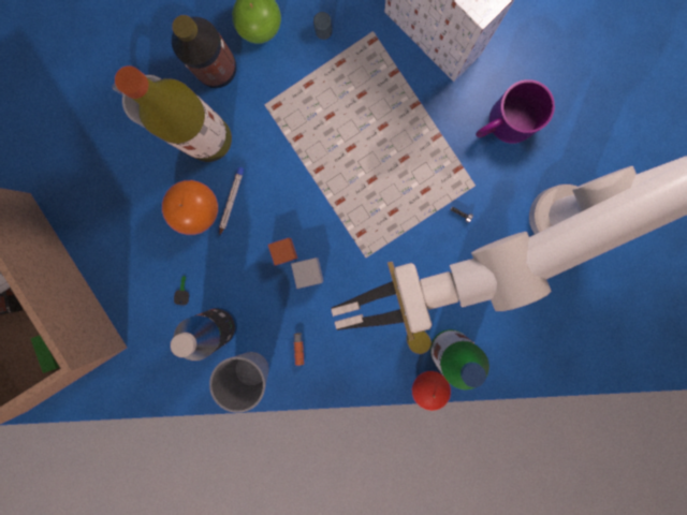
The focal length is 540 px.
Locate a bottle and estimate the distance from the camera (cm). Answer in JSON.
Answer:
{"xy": [203, 50], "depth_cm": 74.8}

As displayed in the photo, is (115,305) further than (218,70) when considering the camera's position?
Yes

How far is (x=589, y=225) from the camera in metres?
0.621

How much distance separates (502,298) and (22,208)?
0.726m

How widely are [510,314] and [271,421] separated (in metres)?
1.078

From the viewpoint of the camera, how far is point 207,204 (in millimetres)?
813

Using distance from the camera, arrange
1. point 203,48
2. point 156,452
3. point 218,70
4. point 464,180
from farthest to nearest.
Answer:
point 156,452 → point 464,180 → point 218,70 → point 203,48

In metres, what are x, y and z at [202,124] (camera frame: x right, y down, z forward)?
(-0.189, -0.177, 0.720)

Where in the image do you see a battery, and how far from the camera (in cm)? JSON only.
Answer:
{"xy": [298, 349], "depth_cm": 86.0}

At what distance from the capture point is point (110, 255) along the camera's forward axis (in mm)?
882

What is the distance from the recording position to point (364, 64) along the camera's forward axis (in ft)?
2.835

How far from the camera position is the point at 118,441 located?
1733 millimetres

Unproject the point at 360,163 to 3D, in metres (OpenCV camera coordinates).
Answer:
(0.027, -0.151, 0.866)

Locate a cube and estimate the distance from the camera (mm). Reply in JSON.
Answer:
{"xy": [282, 251], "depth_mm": 838}

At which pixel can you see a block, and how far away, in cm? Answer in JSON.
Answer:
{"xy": [44, 354], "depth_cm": 87.1}

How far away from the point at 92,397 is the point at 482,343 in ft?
2.110

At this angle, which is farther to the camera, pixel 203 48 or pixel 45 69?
pixel 45 69

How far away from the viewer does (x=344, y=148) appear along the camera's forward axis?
2.844 ft

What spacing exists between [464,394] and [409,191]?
338 mm

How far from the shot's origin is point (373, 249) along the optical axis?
2.846 feet

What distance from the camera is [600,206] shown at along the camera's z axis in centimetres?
62.7
